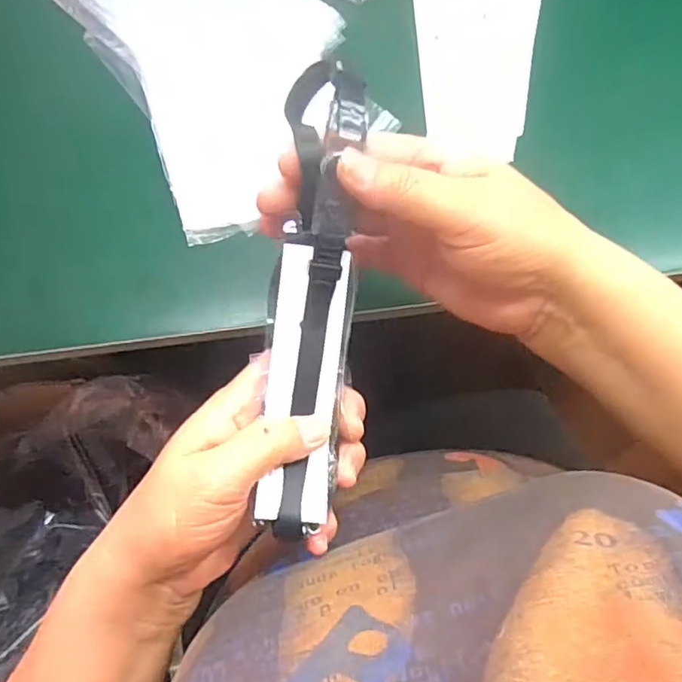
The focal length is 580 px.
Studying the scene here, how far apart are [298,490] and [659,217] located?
30.0 centimetres

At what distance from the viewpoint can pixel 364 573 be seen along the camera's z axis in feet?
0.835

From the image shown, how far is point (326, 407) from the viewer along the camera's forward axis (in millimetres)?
286

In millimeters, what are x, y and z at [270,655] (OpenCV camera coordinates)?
(-28, 127, 229)

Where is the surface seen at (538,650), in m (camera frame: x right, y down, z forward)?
(0.063, 0.099, 0.181)

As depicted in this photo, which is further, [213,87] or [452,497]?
[213,87]

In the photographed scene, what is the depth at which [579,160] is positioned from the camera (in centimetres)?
39.3

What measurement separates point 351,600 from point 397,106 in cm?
31.9

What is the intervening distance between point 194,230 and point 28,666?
259 millimetres

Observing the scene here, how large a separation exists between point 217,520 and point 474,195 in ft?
0.595

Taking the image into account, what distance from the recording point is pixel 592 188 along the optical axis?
38.9cm

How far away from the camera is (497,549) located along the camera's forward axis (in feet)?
0.784

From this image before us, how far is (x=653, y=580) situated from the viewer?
0.200 m

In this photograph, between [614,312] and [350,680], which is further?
[614,312]

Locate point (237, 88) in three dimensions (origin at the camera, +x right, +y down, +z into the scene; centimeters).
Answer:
(-7.2, -17.6, 41.2)

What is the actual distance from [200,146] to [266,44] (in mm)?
89

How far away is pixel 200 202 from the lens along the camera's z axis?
39.0cm

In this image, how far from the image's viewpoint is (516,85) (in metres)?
0.410

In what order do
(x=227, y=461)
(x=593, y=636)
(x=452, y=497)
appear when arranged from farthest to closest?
(x=452, y=497)
(x=227, y=461)
(x=593, y=636)

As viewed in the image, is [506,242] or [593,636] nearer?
[593,636]

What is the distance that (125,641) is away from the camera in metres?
0.271

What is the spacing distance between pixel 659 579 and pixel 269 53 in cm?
39.4

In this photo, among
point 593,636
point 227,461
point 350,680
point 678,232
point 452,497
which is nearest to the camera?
point 593,636
